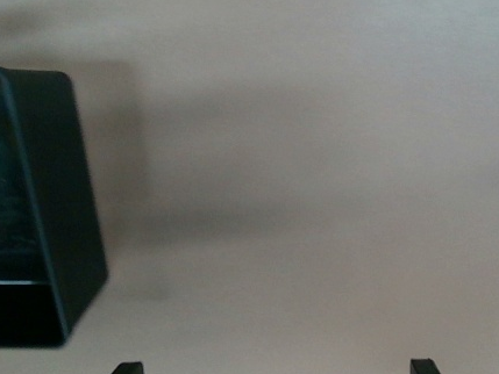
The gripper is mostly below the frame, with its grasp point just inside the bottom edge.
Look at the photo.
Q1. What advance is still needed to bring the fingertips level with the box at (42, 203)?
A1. approx. 19.9 centimetres

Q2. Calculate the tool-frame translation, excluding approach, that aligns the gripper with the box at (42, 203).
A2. 19.8 centimetres to the left / 3.7 centimetres up

